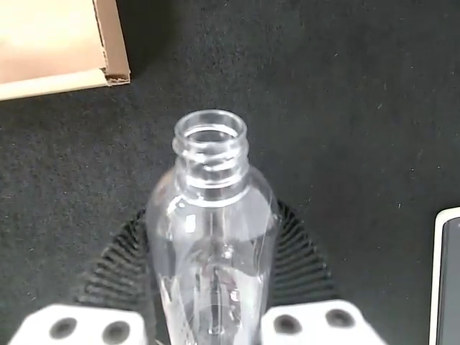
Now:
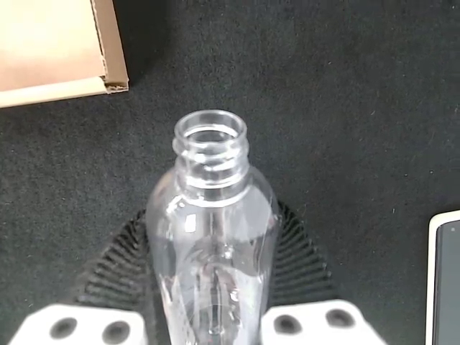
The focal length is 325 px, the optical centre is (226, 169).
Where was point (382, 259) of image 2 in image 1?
[387, 255]
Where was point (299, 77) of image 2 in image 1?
[304, 69]
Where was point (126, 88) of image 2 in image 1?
[128, 81]
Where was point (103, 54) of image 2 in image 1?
[103, 45]
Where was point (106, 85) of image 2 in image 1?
[107, 77]
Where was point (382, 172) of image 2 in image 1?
[388, 166]
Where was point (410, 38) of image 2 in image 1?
[419, 29]
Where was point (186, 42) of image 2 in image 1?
[189, 33]
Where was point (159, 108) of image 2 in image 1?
[162, 101]
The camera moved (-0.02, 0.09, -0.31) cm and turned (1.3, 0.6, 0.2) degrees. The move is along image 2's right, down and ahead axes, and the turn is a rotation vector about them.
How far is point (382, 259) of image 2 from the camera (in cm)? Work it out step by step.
In image 1: (387, 255)
Lens distortion: small
Corrected for the turn = (387, 255) rotated by (-1.3, -0.6, -0.2) degrees = (384, 262)
Disparity in y = 262 − 259 = 3 px, too small to triangulate
Depth by eye ≈ 24.4 cm
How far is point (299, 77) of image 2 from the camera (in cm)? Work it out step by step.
In image 1: (304, 69)
Lens distortion: small
Corrected for the turn = (304, 69) rotated by (-1.3, -0.6, -0.2) degrees = (300, 77)
Disparity in x = 300 − 299 = 1 px, too small to triangulate
Depth by eye ≈ 20.4 cm
